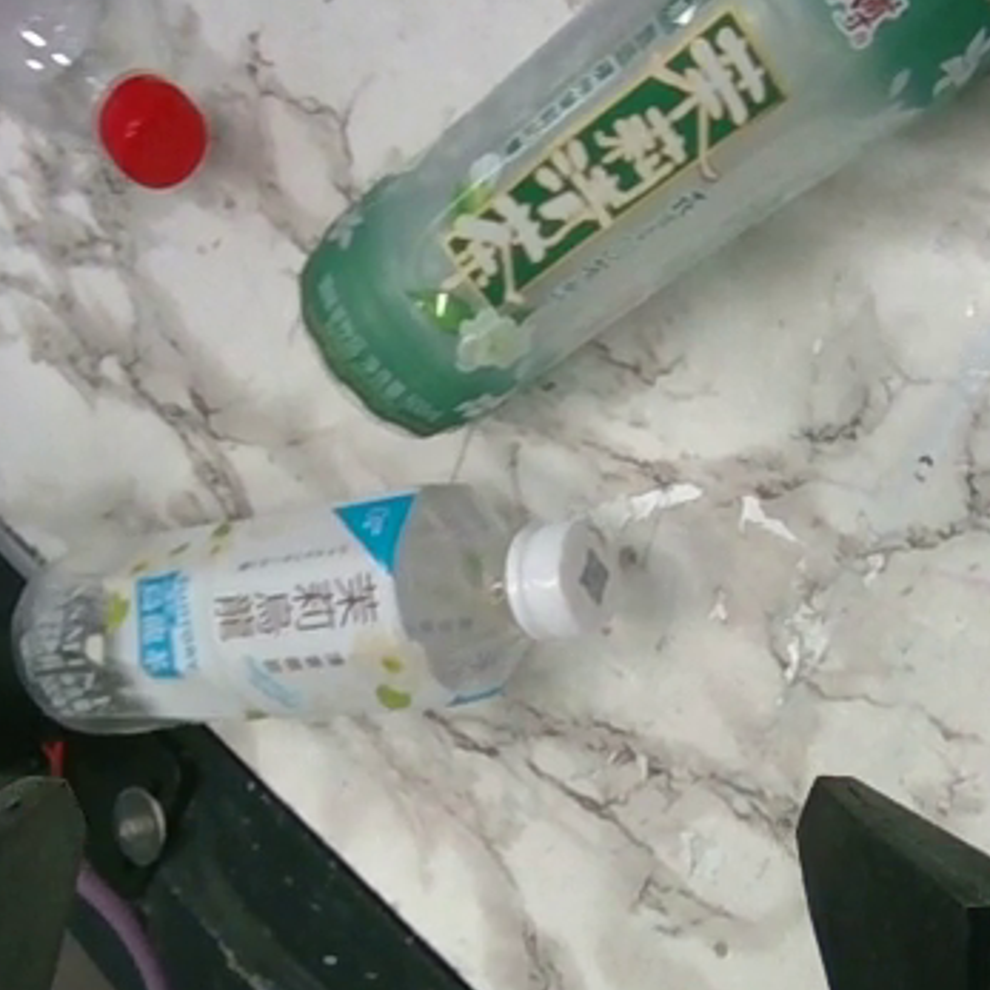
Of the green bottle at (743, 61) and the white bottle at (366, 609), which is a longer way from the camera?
The white bottle is further.

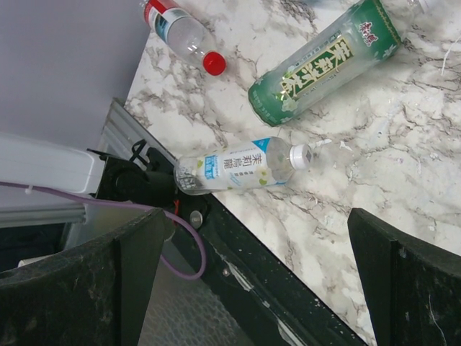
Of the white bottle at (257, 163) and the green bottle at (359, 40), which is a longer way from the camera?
The white bottle is further.

